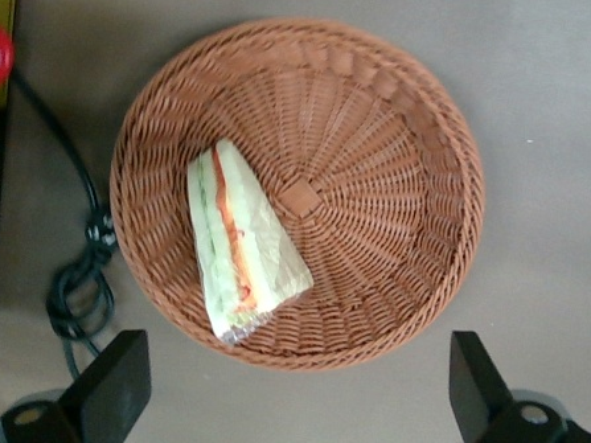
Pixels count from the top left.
In the left-right direction, the wrapped sandwich @ [239, 241] is displaced from the claw by 61 millimetres to the left.
Judging by eye, the wrapped sandwich @ [239, 241] is 372 millimetres from the camera.
